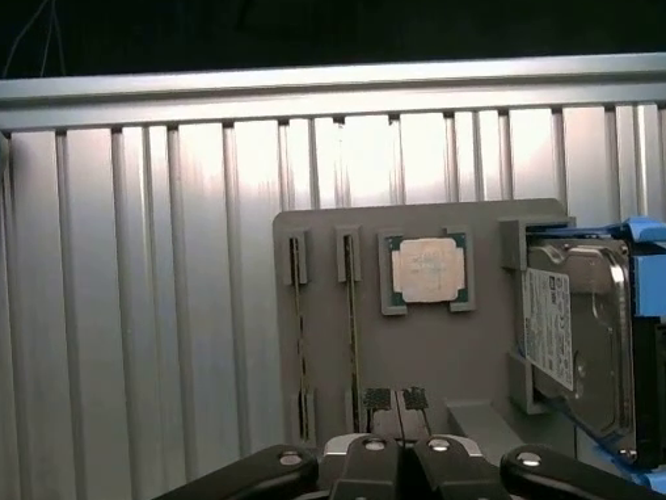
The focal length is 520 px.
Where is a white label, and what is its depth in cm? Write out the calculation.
Pixel: (548, 341)
Edges: (545, 272), (549, 376)
Size in the image = √((549 − 545)² + (376 − 272)²) = 104 px
Physical size ≈ 6.1 cm
Depth = focal length × physical size / size in the image = 520 × 6.1 / 104 = 30.5 cm
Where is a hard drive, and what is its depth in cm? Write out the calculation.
Pixel: (601, 358)
Edges: (593, 238), (598, 441)
Size in the image = √((598 − 593)² + (441 − 238)²) = 203 px
Physical size ≈ 9.8 cm
Depth = focal length × physical size / size in the image = 520 × 9.8 / 203 = 25.1 cm
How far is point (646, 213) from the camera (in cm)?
37.6
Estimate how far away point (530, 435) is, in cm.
36.7
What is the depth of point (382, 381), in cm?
36.3
